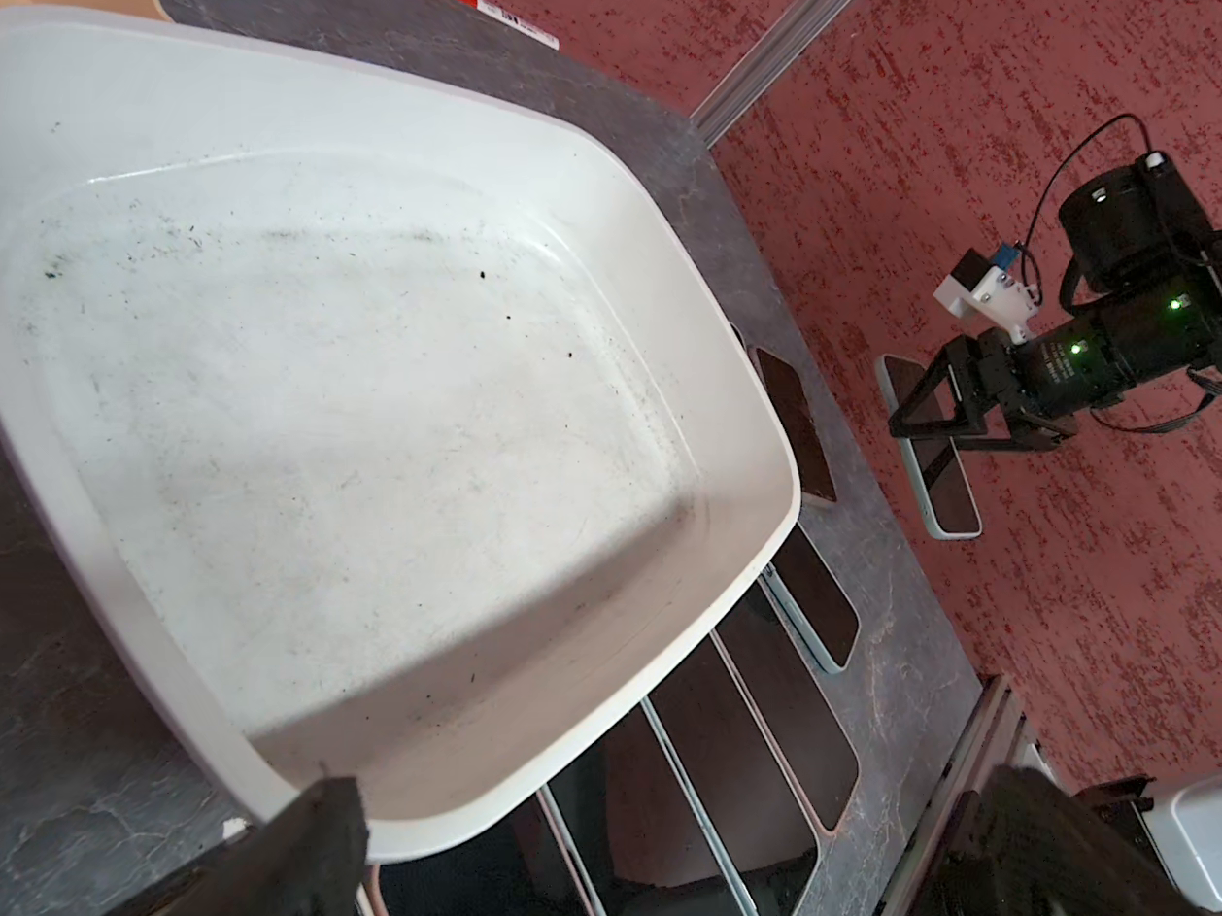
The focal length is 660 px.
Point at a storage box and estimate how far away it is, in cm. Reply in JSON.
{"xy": [84, 502], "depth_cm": 15.5}
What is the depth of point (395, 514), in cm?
29.4
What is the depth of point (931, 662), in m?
0.619
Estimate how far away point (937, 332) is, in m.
0.740
